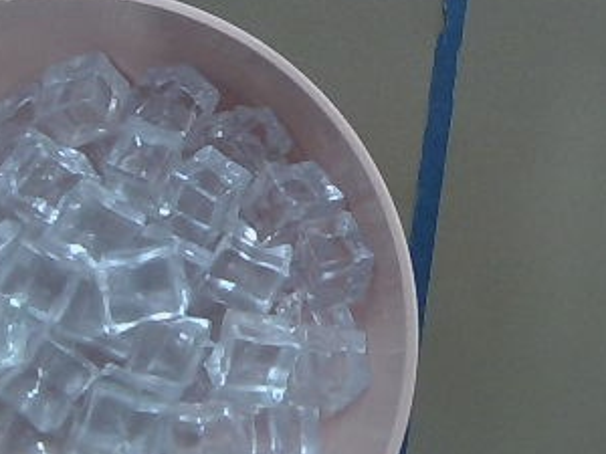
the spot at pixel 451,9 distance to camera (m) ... 0.36
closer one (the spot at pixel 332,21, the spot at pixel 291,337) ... spot at pixel 291,337
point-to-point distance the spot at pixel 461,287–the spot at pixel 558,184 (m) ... 0.06
